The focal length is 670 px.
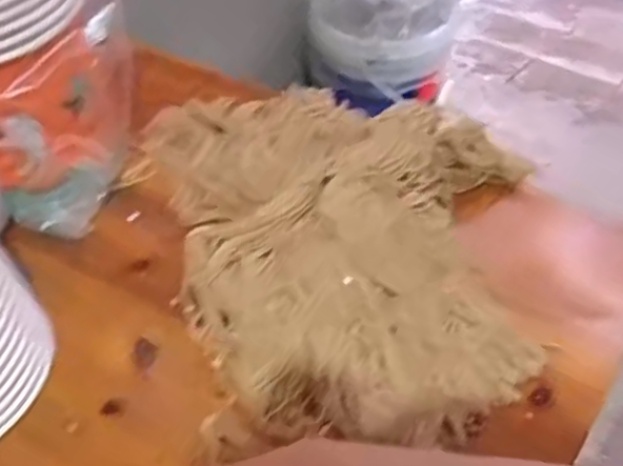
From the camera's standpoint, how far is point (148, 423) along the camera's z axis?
1.402 feet

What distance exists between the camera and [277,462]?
0.833 ft

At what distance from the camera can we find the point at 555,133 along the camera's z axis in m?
1.668

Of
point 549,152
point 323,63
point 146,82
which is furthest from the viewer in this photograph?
point 549,152

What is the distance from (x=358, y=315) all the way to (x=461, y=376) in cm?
7.8

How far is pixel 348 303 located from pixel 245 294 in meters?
0.074

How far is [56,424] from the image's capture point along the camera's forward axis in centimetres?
43.5

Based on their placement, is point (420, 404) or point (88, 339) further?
point (88, 339)

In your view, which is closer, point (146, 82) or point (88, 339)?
point (88, 339)

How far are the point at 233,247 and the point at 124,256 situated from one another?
0.100 meters

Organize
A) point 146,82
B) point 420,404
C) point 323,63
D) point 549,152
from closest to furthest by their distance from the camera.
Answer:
point 420,404 → point 146,82 → point 323,63 → point 549,152

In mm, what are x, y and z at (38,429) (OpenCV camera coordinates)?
(-168, 123, 434)

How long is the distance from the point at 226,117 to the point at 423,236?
0.239m

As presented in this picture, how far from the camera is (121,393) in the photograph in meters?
0.443

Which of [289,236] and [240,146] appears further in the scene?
[240,146]

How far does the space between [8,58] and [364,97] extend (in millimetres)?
993

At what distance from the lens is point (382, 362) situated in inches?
16.37

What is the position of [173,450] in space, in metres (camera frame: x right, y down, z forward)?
(-0.083, 0.132, 0.409)

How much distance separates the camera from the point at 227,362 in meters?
0.446

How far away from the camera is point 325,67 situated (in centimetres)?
146.2

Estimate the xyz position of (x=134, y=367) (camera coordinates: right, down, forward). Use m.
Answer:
(-0.116, 0.090, 0.458)

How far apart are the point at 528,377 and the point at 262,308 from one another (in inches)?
7.18

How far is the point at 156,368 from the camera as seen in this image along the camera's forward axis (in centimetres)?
45.6
